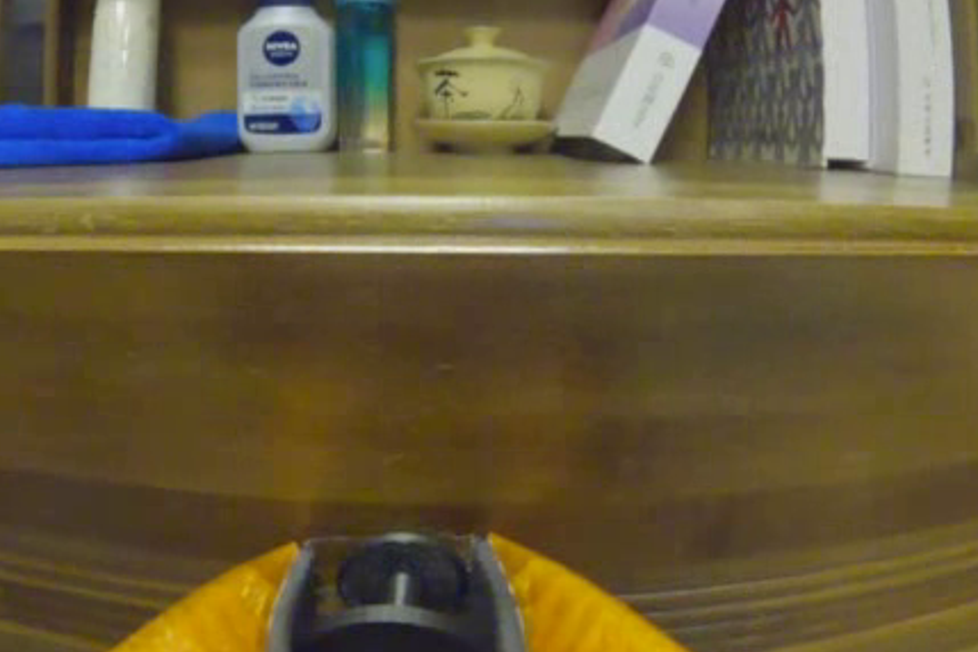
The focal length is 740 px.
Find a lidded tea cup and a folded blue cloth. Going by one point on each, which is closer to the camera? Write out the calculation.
Lidded tea cup: at (484, 90), depth ~ 40.8 cm
Folded blue cloth: at (76, 137), depth ~ 35.7 cm
Compare the depths: 35.7 < 40.8
Closer to the camera: folded blue cloth
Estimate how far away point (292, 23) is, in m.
0.441
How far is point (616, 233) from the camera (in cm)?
13.1
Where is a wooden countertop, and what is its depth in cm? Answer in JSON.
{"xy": [432, 208], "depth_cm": 13.4}
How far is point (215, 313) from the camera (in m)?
0.135
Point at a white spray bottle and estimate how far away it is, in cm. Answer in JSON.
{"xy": [124, 19], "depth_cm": 45.3}
